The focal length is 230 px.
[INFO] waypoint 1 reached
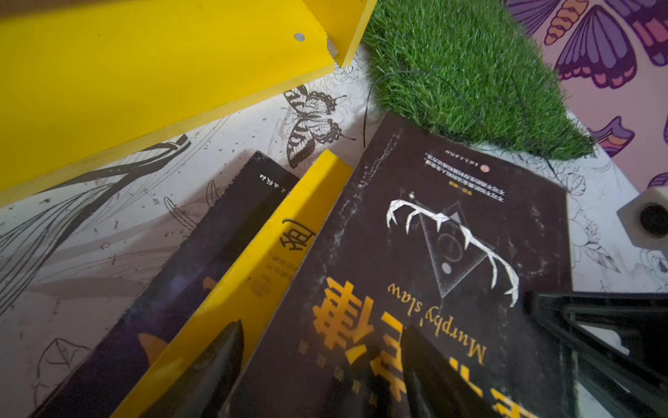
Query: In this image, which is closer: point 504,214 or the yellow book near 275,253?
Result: yellow book near 275,253
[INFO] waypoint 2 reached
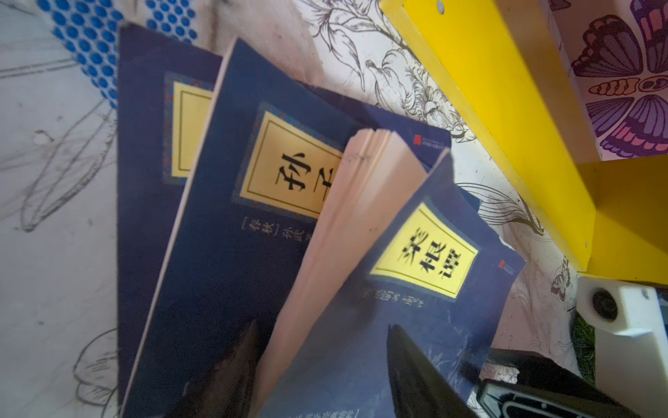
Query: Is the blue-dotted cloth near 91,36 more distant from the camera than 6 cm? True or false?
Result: True
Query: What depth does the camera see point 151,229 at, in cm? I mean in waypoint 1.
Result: 15.1
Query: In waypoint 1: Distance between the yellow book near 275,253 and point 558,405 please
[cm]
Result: 14.8
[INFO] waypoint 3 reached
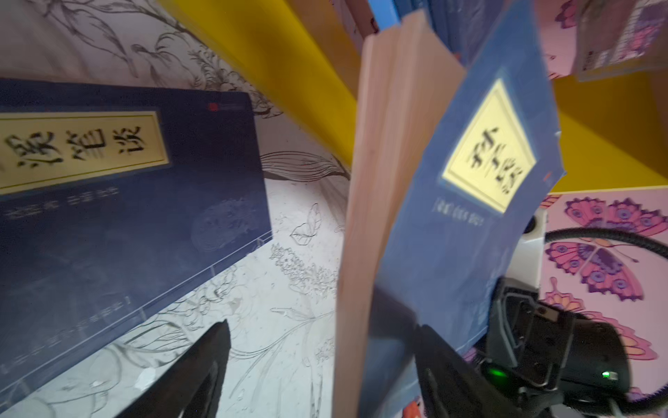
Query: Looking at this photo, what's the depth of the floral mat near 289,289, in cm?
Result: 26.7
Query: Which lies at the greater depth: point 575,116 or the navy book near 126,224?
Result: point 575,116
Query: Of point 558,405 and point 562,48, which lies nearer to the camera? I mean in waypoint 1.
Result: point 558,405
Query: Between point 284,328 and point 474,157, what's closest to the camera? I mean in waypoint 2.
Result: point 284,328
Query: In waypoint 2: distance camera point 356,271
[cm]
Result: 9.6
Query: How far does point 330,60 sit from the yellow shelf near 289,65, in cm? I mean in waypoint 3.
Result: 10.2
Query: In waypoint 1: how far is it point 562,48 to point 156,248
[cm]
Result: 55.6
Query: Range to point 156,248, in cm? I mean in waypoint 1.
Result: 14.8
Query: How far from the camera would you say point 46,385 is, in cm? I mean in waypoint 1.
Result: 11.8
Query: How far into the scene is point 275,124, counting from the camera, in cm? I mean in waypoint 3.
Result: 26.2
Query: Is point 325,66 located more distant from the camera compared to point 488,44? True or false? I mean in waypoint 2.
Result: False
